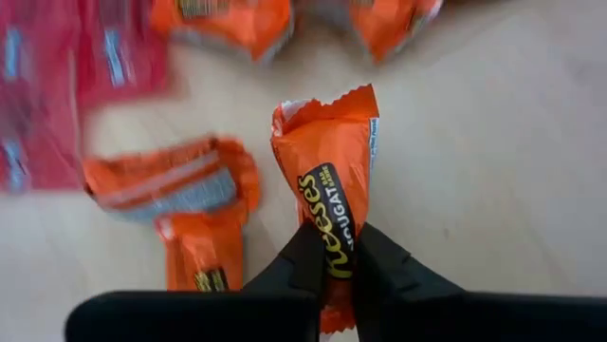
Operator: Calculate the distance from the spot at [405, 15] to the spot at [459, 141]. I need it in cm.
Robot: 5.3
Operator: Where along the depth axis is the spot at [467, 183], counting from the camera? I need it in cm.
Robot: 12.3
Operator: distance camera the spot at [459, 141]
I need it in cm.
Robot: 12.4
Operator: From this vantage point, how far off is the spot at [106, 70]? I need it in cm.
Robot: 14.8
